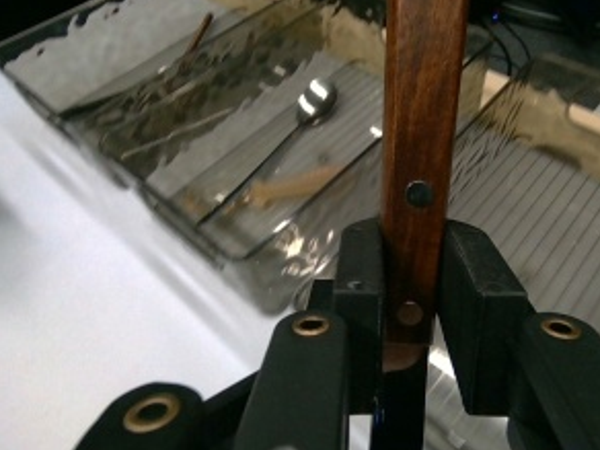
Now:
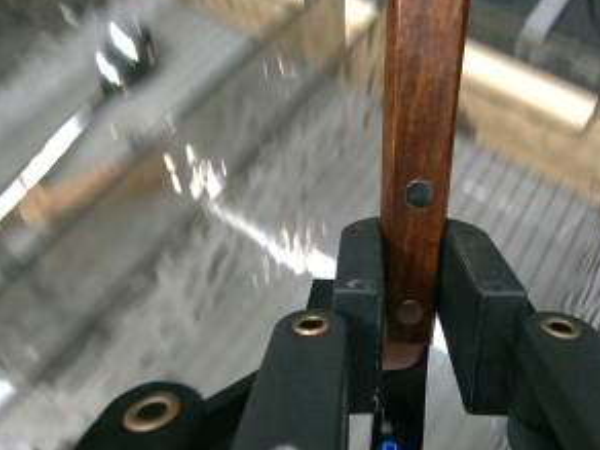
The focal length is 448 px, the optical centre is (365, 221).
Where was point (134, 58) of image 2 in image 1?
[328, 101]
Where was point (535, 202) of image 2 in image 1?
out of view
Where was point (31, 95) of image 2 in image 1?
[251, 123]
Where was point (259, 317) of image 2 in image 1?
hidden
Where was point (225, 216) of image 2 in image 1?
hidden
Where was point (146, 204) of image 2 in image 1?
[360, 190]
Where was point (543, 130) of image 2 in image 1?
out of view
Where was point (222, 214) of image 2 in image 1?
hidden
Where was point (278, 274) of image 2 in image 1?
hidden
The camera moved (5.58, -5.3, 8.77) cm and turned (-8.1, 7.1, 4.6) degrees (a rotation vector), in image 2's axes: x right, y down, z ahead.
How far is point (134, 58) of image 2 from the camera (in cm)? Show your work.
Same point in image 1: (328, 101)
Lens distortion: small
Without the rotation = (328, 101) rotated by (8.1, -7.1, -4.6) degrees = (255, 33)
Parallax in x = 255 - 134 = 121 px
Pixels from centre = 255 - 365 = -110 px
Depth = (focal length × move right - pixels from centre × move ahead) / parallax = (448 × 5.58 - (-110) × 8.77) / 121 = (2499.84 - (-964.7)) / 121 = 3464.54 / 121 = 28.6 cm
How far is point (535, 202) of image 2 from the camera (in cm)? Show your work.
Same point in image 1: out of view, so can't triangulate
Depth by eye ≈ 26.0 cm
